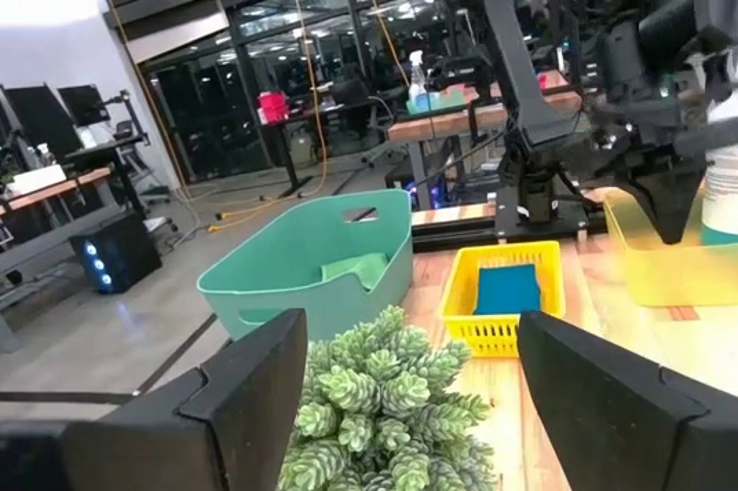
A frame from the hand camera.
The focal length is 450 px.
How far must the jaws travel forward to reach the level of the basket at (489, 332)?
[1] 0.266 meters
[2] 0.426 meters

[1] 0.266 meters

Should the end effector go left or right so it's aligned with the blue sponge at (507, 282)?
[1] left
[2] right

[2] right

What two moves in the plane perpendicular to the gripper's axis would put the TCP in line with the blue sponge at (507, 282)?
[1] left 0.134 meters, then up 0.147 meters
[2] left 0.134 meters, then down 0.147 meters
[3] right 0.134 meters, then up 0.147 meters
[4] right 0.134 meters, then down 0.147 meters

[4] right 0.134 meters, then down 0.147 meters

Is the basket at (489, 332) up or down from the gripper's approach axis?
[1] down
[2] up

[1] down

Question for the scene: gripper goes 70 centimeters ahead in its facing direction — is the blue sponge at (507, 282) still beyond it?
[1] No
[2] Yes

[1] No

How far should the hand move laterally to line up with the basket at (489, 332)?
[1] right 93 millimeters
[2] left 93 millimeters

[1] right 93 millimeters

